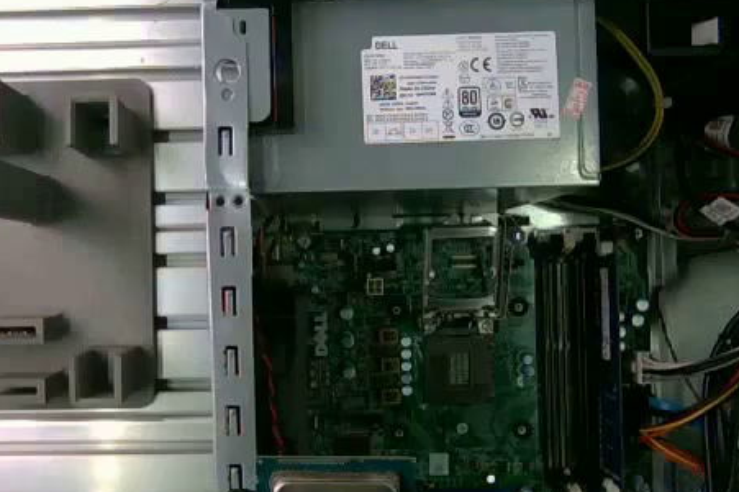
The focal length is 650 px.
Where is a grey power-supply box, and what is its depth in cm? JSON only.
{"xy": [456, 87], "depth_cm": 25.8}
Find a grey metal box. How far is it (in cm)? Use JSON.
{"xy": [321, 158], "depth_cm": 25.7}
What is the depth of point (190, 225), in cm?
41.8
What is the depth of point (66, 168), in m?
0.416
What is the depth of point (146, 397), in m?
0.410
